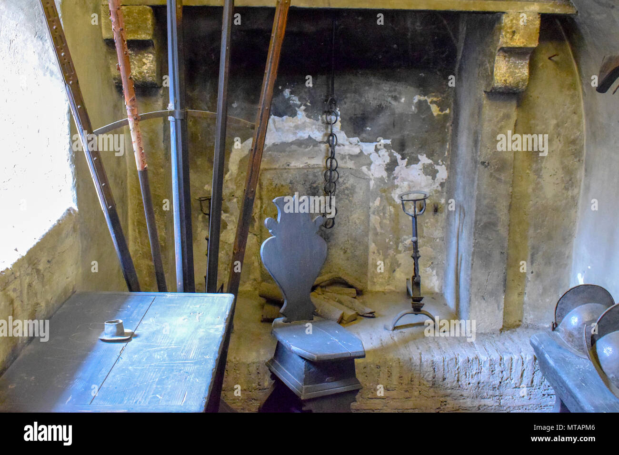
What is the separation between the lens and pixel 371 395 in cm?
335

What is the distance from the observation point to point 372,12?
3525 mm

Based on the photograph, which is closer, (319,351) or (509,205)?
(319,351)

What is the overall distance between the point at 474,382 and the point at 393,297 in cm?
92

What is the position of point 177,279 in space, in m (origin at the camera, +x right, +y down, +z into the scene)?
(-0.67, 0.26, 2.80)

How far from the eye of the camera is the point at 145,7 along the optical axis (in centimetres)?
312

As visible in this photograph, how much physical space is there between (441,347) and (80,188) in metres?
2.27

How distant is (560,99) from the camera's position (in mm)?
3484

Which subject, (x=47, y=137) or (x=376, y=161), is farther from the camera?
(x=376, y=161)

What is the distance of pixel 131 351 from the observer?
1896 millimetres

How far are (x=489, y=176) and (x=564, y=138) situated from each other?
0.56 meters

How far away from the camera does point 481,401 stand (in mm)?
3428

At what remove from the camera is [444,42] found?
3701 millimetres

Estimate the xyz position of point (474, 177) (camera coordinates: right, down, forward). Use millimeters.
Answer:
(1039, -312, 3494)

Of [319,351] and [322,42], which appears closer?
[319,351]

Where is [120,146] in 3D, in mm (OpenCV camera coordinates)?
(-1117, -480, 3293)

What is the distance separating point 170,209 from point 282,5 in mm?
1505

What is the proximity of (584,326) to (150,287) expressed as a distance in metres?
2.49

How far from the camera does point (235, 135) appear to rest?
3.89m

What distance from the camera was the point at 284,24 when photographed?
272cm
